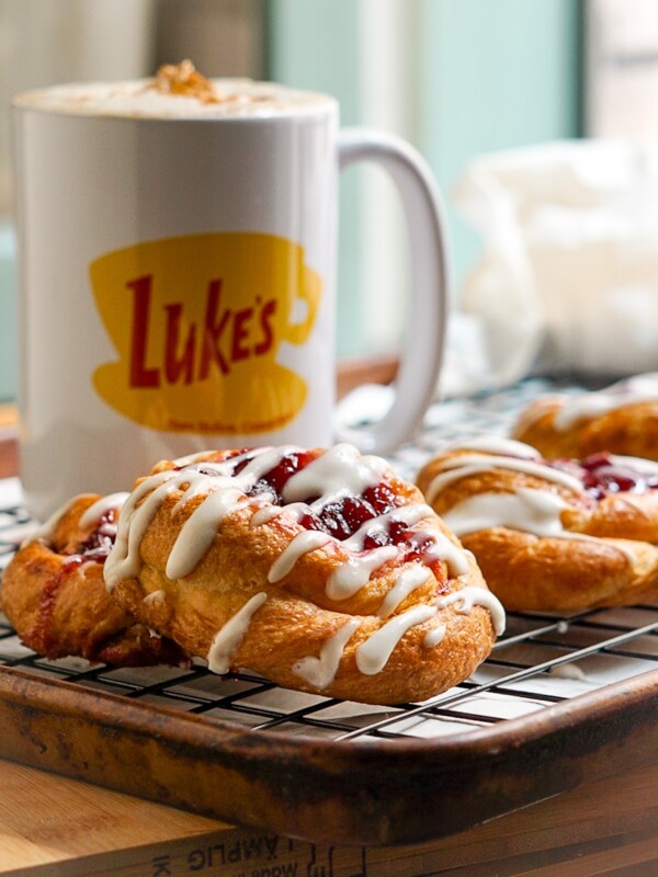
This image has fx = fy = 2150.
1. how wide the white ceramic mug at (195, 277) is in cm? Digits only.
11.9
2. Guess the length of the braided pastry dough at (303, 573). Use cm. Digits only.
8.3
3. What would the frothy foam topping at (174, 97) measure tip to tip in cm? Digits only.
8.3
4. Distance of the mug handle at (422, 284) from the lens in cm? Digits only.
64.6
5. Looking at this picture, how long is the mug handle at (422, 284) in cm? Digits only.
8.8
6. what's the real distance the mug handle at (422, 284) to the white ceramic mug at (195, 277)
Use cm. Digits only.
11.5
